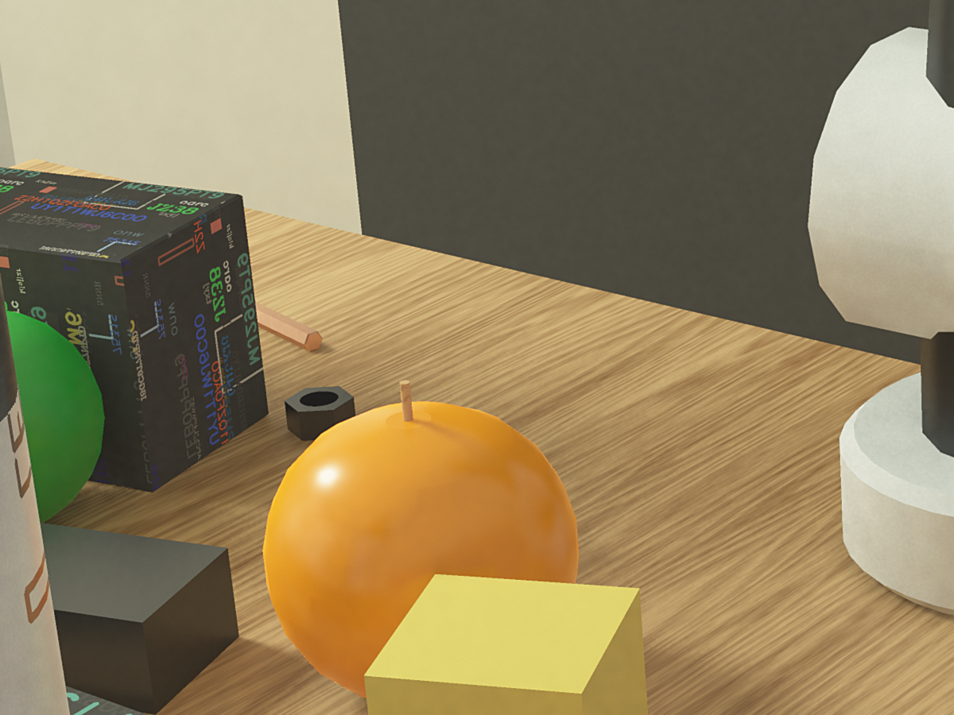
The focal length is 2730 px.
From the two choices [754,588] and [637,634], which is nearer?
[637,634]

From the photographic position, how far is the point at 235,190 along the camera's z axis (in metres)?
3.216

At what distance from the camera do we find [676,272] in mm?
1210

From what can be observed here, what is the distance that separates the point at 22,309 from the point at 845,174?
267 millimetres

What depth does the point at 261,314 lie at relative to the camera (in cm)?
95.2

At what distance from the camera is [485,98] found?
125.5cm

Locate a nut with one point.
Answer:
(318, 411)

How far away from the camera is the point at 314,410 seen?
85.7 centimetres

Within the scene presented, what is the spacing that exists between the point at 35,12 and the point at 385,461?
258.9 centimetres

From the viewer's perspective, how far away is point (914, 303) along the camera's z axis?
0.709 m

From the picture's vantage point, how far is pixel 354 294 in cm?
98.1

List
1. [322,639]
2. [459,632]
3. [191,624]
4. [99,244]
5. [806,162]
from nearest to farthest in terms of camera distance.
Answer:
[459,632]
[322,639]
[191,624]
[99,244]
[806,162]

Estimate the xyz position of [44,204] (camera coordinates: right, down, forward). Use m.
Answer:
(-0.136, -0.048, 0.860)

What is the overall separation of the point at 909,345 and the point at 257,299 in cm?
30.0

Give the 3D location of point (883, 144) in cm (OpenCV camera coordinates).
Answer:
(10.5, -5.5, 70.3)

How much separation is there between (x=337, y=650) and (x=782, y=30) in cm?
52.5

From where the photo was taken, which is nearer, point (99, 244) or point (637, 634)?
point (637, 634)

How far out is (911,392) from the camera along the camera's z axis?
2.524 feet
